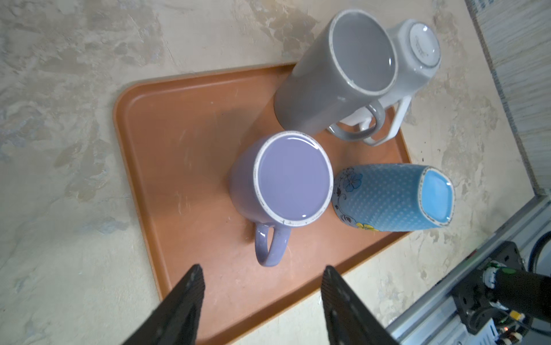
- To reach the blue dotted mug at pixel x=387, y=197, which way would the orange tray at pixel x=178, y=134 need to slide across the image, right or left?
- right
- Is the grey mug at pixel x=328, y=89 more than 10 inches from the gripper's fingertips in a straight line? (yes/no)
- no
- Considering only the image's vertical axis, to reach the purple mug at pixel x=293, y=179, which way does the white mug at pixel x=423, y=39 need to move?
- down
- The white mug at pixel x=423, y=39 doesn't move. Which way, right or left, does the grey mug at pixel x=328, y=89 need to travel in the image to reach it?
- right
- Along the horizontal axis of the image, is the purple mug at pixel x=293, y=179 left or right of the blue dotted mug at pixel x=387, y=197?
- left
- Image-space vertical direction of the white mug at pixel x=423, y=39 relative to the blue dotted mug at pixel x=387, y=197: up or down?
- up
